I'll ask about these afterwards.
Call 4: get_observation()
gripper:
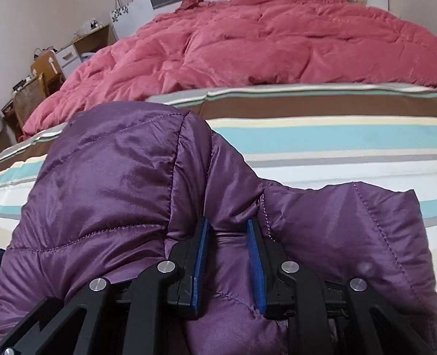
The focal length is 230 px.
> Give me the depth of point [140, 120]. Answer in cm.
about 13.3 centimeters
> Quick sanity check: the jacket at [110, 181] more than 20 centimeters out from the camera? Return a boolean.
false
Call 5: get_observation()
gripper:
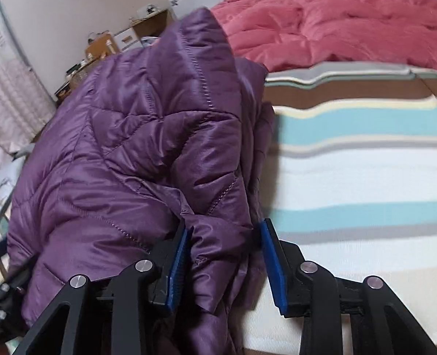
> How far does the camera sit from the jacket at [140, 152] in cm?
about 12.6 centimeters
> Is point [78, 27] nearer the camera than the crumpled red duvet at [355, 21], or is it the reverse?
the crumpled red duvet at [355, 21]
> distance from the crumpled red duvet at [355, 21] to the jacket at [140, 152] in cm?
about 53.7 centimeters
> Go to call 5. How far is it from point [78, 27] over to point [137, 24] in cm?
about 62.5 centimeters
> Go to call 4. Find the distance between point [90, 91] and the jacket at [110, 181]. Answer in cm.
about 59.7 centimeters
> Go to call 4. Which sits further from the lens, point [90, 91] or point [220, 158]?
point [90, 91]
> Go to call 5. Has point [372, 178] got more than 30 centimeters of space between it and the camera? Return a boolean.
false
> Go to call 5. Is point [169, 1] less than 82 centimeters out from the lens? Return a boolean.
false
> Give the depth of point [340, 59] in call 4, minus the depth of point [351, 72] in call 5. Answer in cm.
18.5 centimeters
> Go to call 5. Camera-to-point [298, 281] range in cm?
about 7.1 centimeters
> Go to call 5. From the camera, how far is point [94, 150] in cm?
about 14.1 centimeters
